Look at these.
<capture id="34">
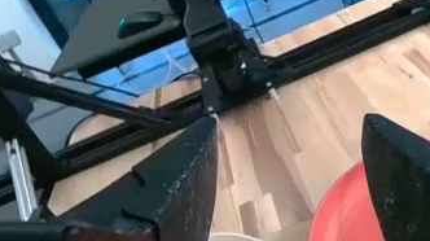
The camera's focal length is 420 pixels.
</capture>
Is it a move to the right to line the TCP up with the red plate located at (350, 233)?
yes

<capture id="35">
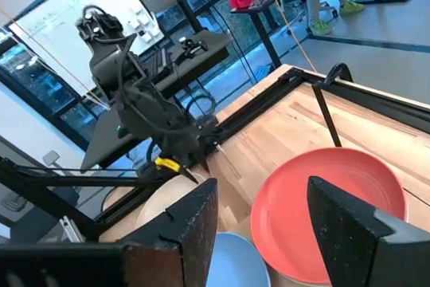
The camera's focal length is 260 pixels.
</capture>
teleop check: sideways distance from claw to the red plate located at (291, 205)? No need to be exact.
right 7 cm

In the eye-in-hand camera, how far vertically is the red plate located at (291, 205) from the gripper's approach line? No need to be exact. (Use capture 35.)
down 16 cm

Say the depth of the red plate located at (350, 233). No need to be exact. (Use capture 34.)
around 36 cm

